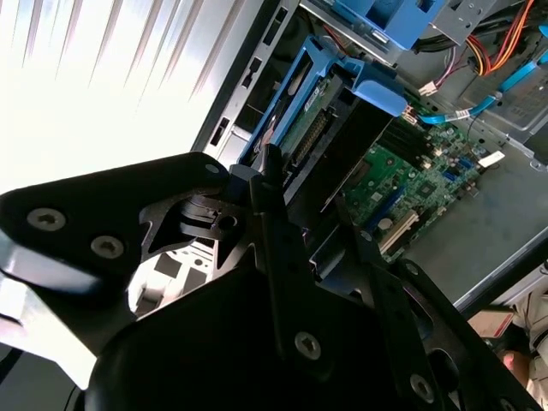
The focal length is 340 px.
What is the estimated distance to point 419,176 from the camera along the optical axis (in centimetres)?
46.5

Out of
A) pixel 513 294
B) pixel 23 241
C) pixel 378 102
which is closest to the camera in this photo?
pixel 23 241

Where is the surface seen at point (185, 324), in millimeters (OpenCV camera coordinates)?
(-17, 23, 66)

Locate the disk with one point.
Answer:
(320, 136)

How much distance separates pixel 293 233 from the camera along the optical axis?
0.096 meters

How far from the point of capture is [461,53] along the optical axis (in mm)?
380

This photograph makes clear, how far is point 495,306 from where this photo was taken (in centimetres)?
61.9

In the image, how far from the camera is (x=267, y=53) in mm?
251

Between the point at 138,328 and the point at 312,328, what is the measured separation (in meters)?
0.035

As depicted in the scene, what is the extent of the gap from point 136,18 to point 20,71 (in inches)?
6.67

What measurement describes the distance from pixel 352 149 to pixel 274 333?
85 millimetres

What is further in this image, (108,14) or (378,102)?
(108,14)

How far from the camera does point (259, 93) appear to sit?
0.276 m

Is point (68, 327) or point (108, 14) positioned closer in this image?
point (68, 327)

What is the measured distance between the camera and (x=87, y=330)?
0.064 m

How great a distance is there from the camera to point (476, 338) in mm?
101

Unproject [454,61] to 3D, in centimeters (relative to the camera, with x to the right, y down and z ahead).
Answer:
(20.3, -16.0, 37.6)

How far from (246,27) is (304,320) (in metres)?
0.226
